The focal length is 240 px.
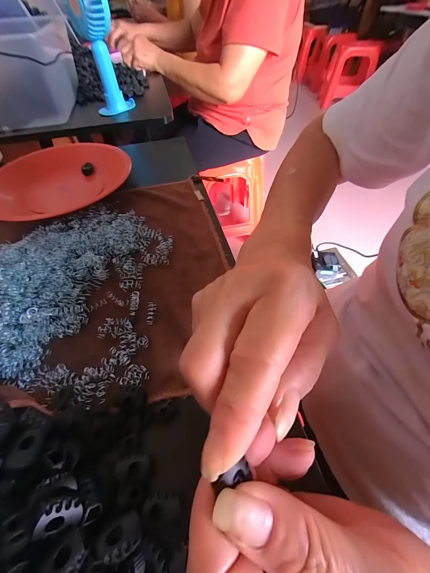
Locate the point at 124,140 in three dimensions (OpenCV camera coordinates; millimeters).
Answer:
(-212, -347, 539)

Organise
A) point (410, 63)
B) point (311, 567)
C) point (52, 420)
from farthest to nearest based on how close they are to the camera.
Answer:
point (410, 63)
point (52, 420)
point (311, 567)

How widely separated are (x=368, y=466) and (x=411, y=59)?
0.363 m

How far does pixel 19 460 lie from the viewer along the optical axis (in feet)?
0.472

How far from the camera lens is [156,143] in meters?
0.425

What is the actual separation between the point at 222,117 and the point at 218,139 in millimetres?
72

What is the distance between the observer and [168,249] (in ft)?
0.857

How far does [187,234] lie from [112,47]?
3.432 feet

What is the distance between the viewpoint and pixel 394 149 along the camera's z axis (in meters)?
0.222

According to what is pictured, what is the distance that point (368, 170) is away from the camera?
0.823ft

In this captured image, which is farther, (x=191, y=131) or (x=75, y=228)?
(x=191, y=131)

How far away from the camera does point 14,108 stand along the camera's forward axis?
0.466 meters

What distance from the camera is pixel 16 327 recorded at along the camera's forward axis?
201 millimetres

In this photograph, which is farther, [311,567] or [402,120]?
[402,120]

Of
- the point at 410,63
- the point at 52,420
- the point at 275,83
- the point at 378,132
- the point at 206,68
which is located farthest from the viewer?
the point at 275,83

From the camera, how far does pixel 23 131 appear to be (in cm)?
47.5

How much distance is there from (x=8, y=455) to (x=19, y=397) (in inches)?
1.44

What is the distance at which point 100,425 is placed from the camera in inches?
6.62

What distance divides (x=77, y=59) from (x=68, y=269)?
28.59 inches

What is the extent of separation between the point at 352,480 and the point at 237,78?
0.861 metres

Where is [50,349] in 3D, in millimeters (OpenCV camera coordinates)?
(-138, 51, 204)

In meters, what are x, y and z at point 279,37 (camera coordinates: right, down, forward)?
(0.175, -0.682, 0.614)

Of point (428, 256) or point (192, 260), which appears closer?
point (428, 256)
